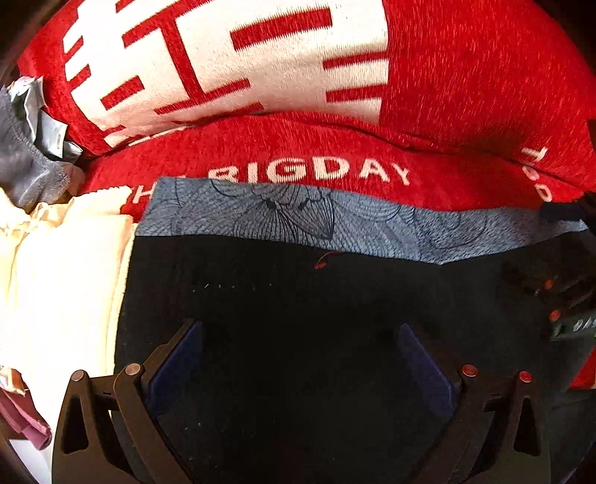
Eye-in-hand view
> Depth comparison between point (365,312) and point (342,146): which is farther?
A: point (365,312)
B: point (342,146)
B
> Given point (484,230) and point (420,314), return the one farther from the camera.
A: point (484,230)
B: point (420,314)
A
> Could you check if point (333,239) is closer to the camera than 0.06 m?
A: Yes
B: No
B
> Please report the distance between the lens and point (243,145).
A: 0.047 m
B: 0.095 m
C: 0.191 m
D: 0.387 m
C
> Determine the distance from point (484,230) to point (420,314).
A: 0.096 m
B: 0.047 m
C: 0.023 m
A
